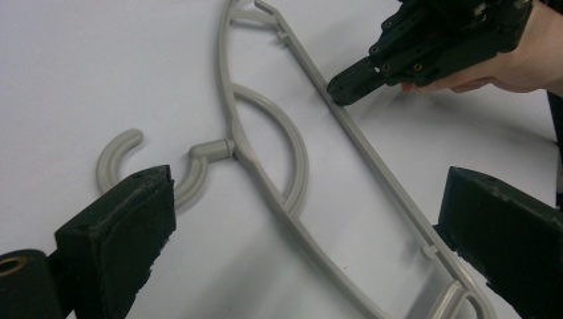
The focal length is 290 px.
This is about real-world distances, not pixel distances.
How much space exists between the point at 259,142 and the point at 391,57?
0.393ft

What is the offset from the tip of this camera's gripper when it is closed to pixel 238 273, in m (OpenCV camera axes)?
(-0.034, 0.058, 0.052)

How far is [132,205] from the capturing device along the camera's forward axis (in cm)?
6.9

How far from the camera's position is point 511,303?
70mm

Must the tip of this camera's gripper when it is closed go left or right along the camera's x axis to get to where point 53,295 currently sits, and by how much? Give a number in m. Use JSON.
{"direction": "left", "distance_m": 0.053}

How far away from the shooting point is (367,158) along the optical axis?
0.773 feet

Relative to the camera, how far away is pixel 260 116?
236 millimetres

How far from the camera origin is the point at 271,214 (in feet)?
0.62

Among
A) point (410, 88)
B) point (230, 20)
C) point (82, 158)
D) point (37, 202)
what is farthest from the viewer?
point (230, 20)

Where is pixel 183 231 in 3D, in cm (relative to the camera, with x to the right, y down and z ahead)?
(-5.8, 4.3, 17.1)

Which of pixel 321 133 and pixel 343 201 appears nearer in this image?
pixel 343 201

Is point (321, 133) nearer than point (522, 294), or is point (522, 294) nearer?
point (522, 294)

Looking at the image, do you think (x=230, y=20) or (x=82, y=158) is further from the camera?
(x=230, y=20)

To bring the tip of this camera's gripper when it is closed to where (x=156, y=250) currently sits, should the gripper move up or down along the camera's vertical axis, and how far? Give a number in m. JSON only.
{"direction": "down", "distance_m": 0.018}

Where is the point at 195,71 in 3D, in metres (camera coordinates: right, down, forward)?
(-0.074, -0.077, 0.248)

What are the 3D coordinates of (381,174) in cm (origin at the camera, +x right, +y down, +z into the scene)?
(7.9, 1.2, 22.8)

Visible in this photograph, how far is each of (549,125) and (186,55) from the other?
399 mm

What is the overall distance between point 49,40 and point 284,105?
0.647 ft

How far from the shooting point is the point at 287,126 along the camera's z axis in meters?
0.23

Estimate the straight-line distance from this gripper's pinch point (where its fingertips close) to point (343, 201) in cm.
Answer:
10.4

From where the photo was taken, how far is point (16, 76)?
206 millimetres

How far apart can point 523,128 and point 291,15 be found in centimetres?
28.7

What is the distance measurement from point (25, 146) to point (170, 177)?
0.511ft

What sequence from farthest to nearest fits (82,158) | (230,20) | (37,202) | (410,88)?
(230,20), (410,88), (82,158), (37,202)

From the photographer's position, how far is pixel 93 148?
7.40 inches

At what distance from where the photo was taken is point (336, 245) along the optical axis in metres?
0.19

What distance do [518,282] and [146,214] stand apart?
0.09m
